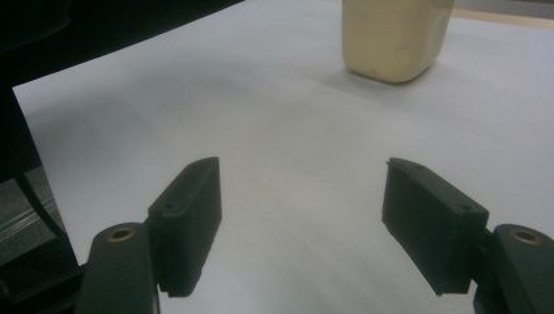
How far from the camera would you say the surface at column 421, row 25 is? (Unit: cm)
24.3 cm, roughly.
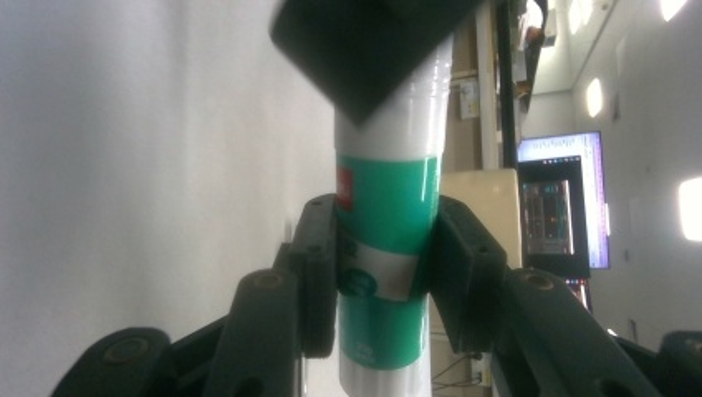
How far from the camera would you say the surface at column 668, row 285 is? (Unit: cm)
273.4 cm, roughly.
